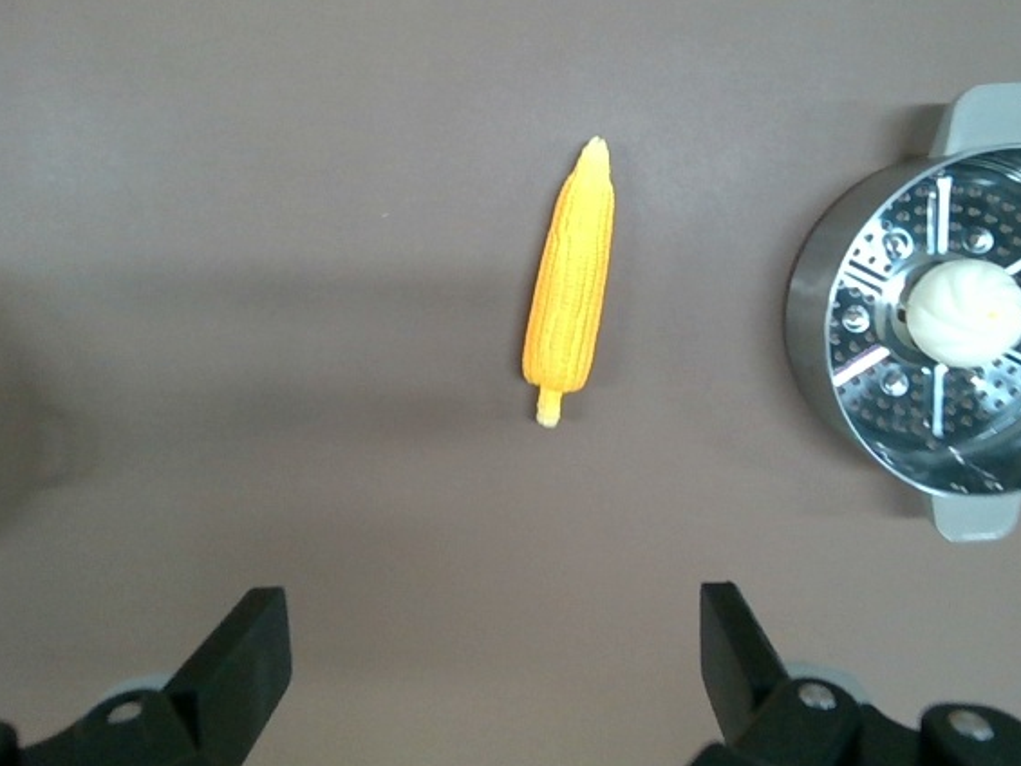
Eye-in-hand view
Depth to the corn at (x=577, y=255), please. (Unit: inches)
19.0
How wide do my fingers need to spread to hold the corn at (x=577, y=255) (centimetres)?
4.7
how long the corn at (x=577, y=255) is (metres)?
0.211
